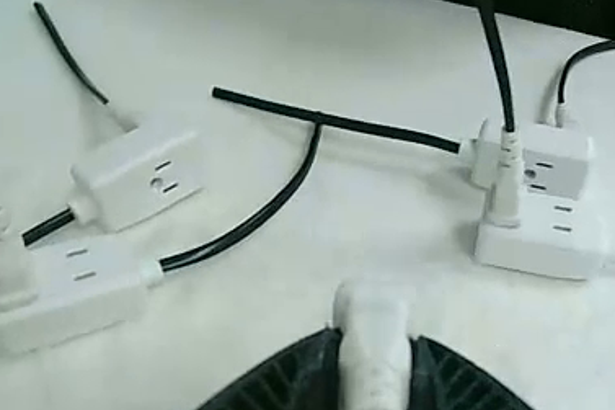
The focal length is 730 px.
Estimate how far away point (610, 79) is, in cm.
39.9
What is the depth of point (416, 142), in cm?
33.5
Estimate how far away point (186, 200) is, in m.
0.30
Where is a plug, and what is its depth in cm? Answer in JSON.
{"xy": [141, 172], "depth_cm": 27.8}
